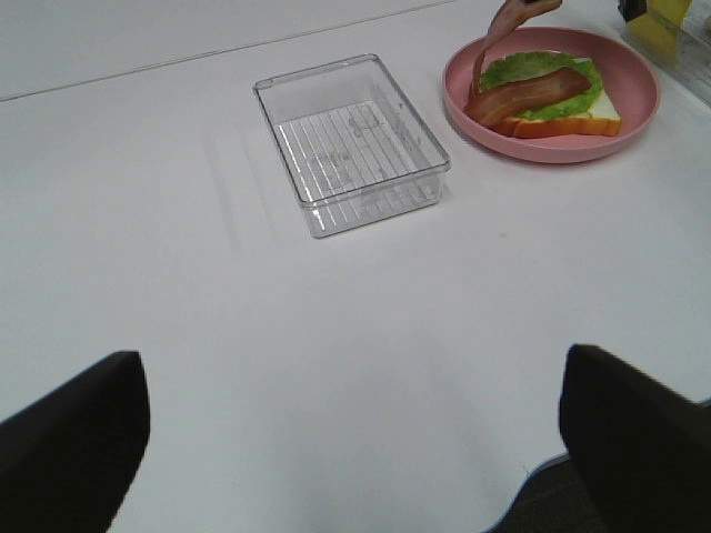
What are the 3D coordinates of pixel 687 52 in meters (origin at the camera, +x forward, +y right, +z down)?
(0.570, 0.344, -0.195)

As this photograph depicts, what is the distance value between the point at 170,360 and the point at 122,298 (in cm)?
7.7

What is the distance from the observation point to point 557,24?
682 millimetres

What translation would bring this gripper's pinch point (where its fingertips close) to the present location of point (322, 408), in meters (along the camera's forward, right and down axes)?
(0.254, -0.021, 0.081)

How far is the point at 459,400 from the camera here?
37.3cm

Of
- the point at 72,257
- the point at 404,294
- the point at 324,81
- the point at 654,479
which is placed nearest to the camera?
the point at 654,479

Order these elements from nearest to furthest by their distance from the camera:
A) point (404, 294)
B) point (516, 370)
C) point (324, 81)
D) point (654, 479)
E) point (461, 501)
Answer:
point (654, 479), point (461, 501), point (516, 370), point (404, 294), point (324, 81)

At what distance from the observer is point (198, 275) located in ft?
1.50

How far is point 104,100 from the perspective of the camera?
2.059 feet

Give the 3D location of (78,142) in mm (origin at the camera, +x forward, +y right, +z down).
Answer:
(580, -288, -104)

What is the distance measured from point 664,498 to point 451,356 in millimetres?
312

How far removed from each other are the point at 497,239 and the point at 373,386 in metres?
0.17

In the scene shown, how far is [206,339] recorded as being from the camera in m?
0.41

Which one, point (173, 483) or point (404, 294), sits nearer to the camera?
point (173, 483)

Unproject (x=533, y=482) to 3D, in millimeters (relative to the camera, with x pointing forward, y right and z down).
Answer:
(344, 112, 150)

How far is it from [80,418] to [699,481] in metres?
0.10

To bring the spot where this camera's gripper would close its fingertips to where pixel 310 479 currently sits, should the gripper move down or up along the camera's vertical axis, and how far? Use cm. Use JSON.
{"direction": "down", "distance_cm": 11.7}

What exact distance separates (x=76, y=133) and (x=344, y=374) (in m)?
0.41

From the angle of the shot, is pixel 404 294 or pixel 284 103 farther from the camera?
pixel 284 103

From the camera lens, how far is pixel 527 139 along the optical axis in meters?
0.54

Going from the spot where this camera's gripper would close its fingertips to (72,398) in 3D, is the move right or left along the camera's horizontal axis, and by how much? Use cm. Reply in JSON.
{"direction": "left", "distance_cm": 4.8}

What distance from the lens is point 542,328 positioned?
15.99 inches

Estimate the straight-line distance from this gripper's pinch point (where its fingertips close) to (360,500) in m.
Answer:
0.25

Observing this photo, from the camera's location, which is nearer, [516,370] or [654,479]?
[654,479]

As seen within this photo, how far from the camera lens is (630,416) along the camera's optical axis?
0.313ft

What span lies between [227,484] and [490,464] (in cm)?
16.5

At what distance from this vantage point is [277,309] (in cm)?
42.9
